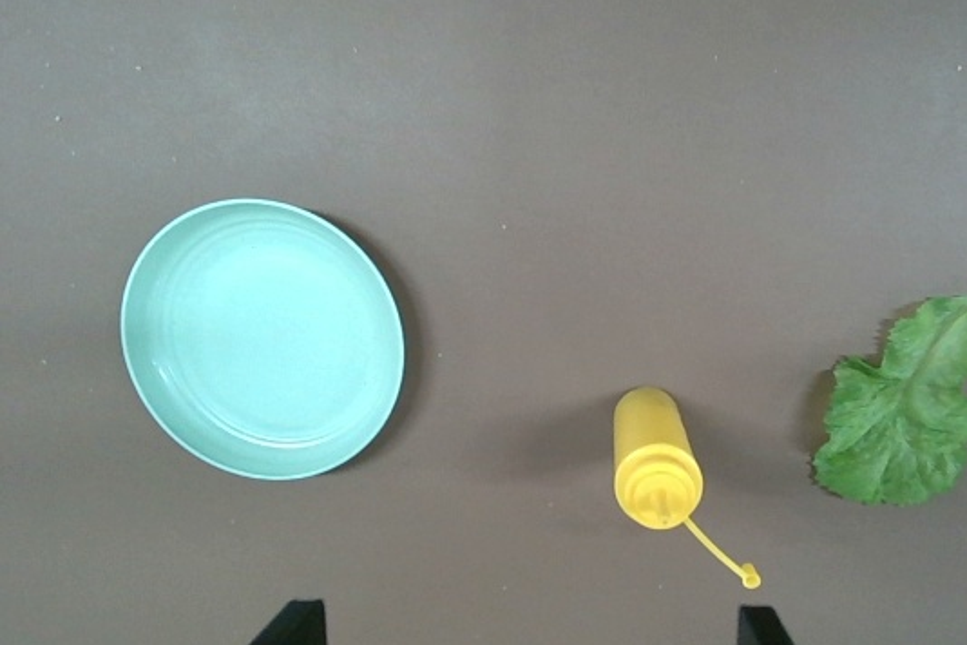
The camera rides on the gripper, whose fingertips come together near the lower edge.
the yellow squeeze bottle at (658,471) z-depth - 366 millimetres
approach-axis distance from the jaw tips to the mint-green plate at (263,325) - 346 millimetres
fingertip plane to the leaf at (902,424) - 334 millimetres
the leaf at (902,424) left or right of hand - right
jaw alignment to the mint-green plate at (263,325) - 216 millimetres to the left, 49 millimetres up
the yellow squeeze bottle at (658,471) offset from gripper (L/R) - 51 millimetres to the right
